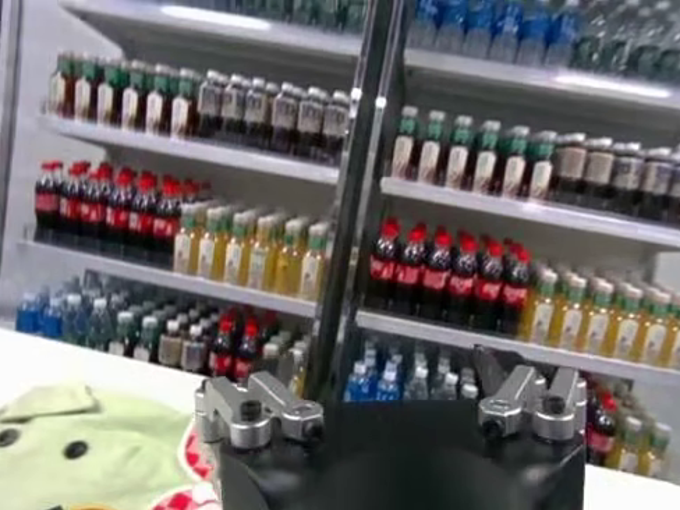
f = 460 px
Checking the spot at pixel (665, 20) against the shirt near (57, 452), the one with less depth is the shirt near (57, 452).
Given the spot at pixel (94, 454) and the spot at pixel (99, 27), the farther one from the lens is the spot at pixel (99, 27).
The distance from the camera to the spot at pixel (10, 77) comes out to 195.7 centimeters.
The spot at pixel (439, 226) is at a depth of 147.8 centimeters.
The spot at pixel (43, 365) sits 50.1 centimeters from the camera.
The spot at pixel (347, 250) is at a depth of 114.9 centimeters.
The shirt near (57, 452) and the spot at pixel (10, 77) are 215.0 centimeters apart.
